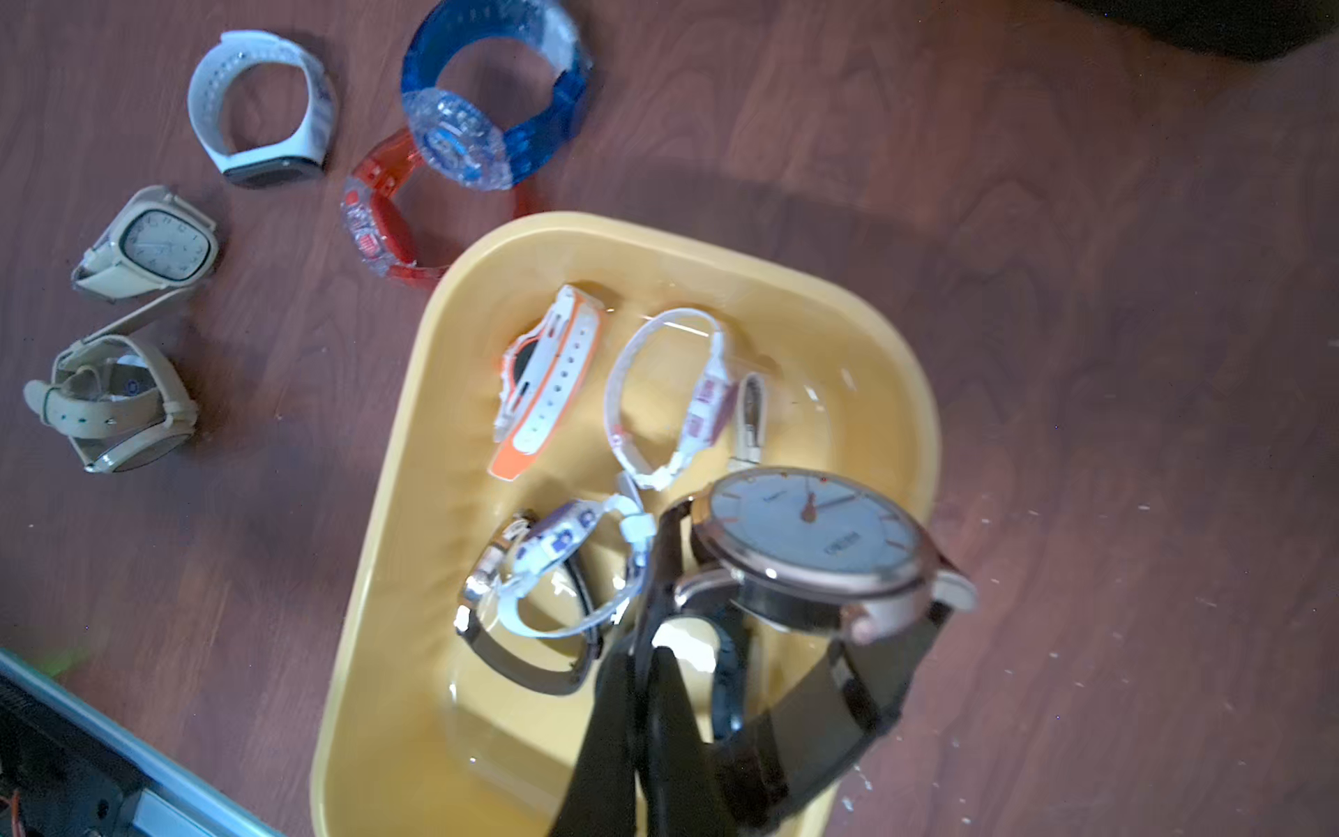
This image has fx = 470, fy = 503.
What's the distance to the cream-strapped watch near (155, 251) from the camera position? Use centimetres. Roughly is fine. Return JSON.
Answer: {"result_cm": 23}
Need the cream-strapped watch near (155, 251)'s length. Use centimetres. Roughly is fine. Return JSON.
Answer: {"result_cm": 6}
